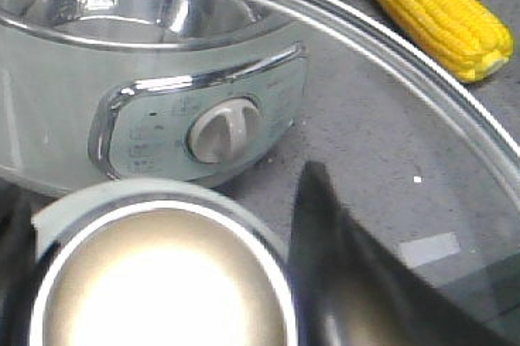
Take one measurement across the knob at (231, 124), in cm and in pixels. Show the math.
True span: about 3.9 cm
Endpoints: (197, 159), (253, 103)
Span in the image = sqrt((253 - 197)^2 + (159 - 103)^2) = 79 px
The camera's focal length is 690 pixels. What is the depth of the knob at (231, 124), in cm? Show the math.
Depth = focal length * true span / span in the image = 690 * 3.9 / 79 = 34.1 cm
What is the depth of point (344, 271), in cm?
9.7
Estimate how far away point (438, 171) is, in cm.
45.2
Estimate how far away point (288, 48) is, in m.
0.34
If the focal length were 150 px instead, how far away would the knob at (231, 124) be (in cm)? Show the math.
Depth = focal length * true span / span in the image = 150 * 3.9 / 79 = 7.4 cm
